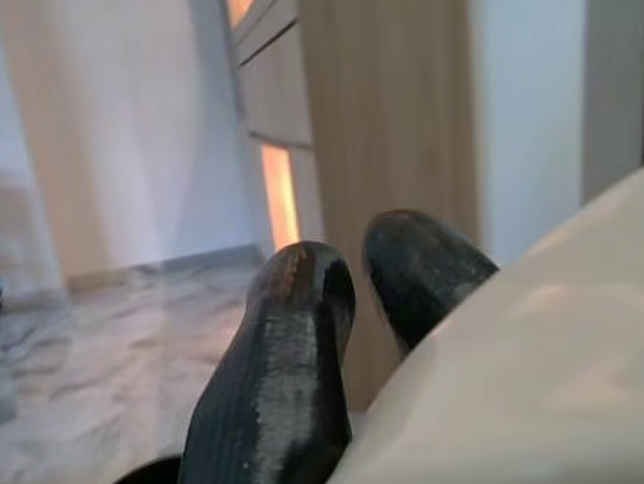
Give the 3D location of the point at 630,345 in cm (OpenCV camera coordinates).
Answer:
(3.1, 1.0, 6.0)

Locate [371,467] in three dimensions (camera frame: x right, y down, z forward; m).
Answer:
(0.006, 0.028, 0.073)

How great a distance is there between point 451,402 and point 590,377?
0.058ft

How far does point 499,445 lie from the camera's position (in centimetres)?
6.3

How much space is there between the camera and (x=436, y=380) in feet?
0.25

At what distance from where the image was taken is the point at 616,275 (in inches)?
2.67

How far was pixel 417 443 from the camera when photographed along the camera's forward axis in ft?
0.23

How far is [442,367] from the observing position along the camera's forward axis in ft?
0.26

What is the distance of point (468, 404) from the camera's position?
0.228 feet

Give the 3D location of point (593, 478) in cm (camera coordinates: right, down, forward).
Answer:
(2.6, 2.3, 5.6)

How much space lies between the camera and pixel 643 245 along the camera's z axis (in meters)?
0.07

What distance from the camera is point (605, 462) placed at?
2.19 inches

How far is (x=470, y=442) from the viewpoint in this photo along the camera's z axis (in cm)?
6.6
